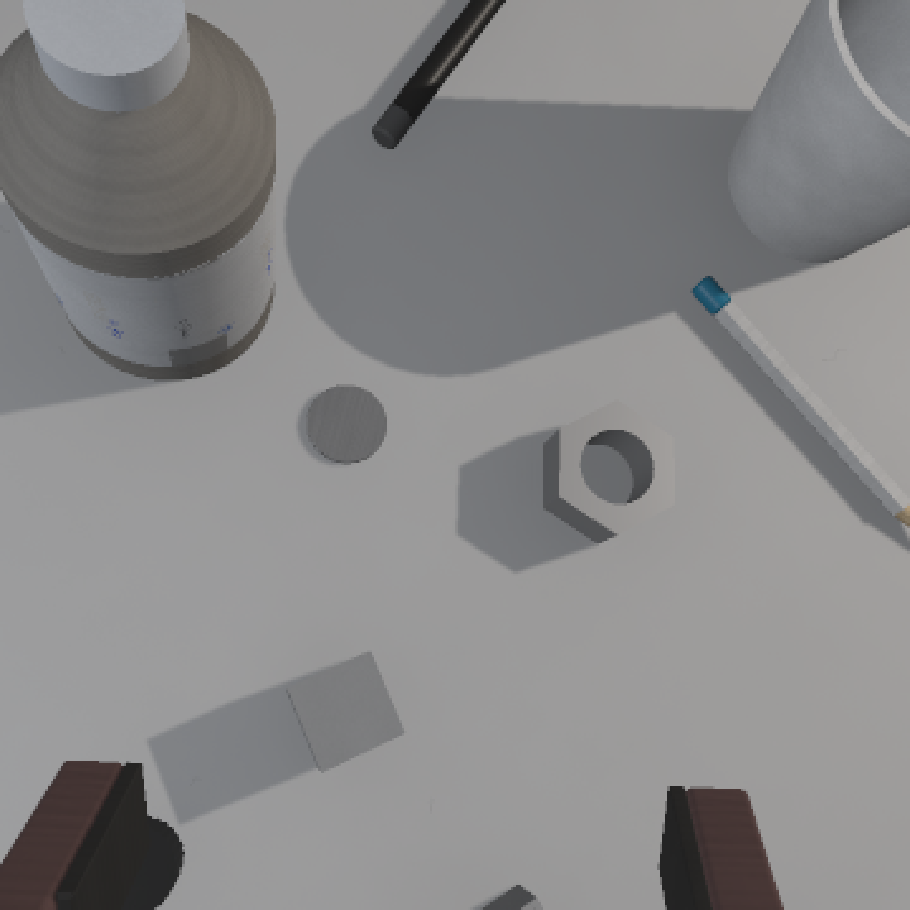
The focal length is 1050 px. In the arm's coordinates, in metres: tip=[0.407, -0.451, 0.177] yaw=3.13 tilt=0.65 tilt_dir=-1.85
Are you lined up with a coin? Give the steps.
Coin: at (347, 423)
Spot straight below the gripper: (333, 757)
Gap right in the picture ≈ -0.002 m
Gap up in the picture ≈ 0.103 m
Picture right, in the arm's axes = (cos(yaw), sin(yaw)) = (cos(3.13), sin(3.13)) = (-1.000, 0.012)
Picture up, in the arm's axes = (-sin(yaw), cos(yaw)) = (-0.012, -1.000)
Move = gap right × picture right + gap up × picture up = -0.002 × (-1.000, 0.012) + 0.103 × (-0.012, -1.000) = (0.001, -0.103) m
New position = tip + move = (0.407, -0.451) + (0.001, -0.103) = (0.408, -0.554) m
Distance to move = √(0.001² + (-0.103)²) = 0.103 m
Lined up (within 0.02 m)? 0.103 ≥ 0.02, so no
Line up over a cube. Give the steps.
Cube: at (345, 711)
Spot straight below the gripper: (333, 757)
Gap right in the picture ≈ 0.002 m
Gap up in the picture ≈ 0.012 m
Picture right, in the arm's axes = (cos(yaw), sin(yaw)) = (cos(3.13), sin(3.13)) = (-1.000, 0.012)
Picture up, in the arm's axes = (-sin(yaw), cos(yaw)) = (-0.012, -1.000)
Move = gap right × picture right + gap up × picture up = 0.002 × (-1.000, 0.012) + 0.012 × (-0.012, -1.000) = (-0.002, -0.012) m
New position = tip + move = (0.407, -0.451) + (-0.002, -0.012) = (0.405, -0.463) m
Distance to move = √((-0.002)² + (-0.012)²) = 0.012 m
Lined up to begin with (within 0.02 m)? 0.012 < 0.02, so yes
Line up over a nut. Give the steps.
Nut: at (640, 458)
Spot straight below the gripper: (333, 757)
Gap right in the picture ≈ 0.094 m
Gap up in the picture ≈ 0.097 m
Picture right, in the arm's axes = (cos(yaw), sin(yaw)) = (cos(3.13), sin(3.13)) = (-1.000, 0.012)
Picture up, in the arm's axes = (-sin(yaw), cos(yaw)) = (-0.012, -1.000)
Move = gap right × picture right + gap up × picture up = 0.094 × (-1.000, 0.012) + 0.097 × (-0.012, -1.000) = (-0.095, -0.096) m
New position = tip + move = (0.407, -0.451) + (-0.095, -0.096) = (0.312, -0.547) m
Distance to move = √((-0.095)² + (-0.096)²) = 0.135 m
Lined up to begin with (within 0.02 m)? 0.135 ≥ 0.02, so no
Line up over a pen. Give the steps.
Pen: at (433, 72)
Spot straight below the gripper: (333, 757)
Gap right in the picture ≈ 0.017 m
Gap up in the picture ≈ 0.229 m
Picture right, in the arm's axes = (cos(yaw), sin(yaw)) = (cos(3.13), sin(3.13)) = (-1.000, 0.012)
Picture up, in the arm's axes = (-sin(yaw), cos(yaw)) = (-0.012, -1.000)
Move = gap right × picture right + gap up × picture up = 0.017 × (-1.000, 0.012) + 0.229 × (-0.012, -1.000) = (-0.020, -0.229) m
New position = tip + move = (0.407, -0.451) + (-0.020, -0.229) = (0.387, -0.680) m
Distance to move = √((-0.020)² + (-0.229)²) = 0.230 m
Lined up to begin with (within 0.02 m)? 0.230 ≥ 0.02, so no
